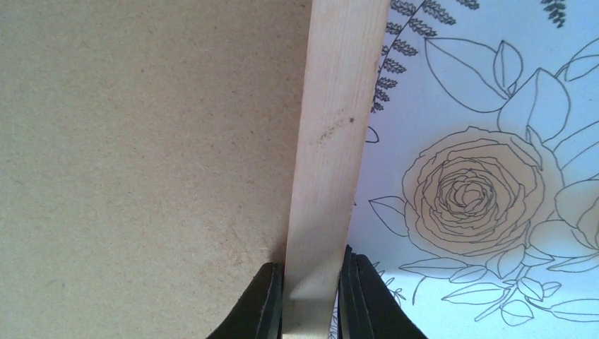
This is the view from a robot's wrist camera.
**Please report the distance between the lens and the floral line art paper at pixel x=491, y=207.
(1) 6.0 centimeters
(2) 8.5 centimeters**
(2)

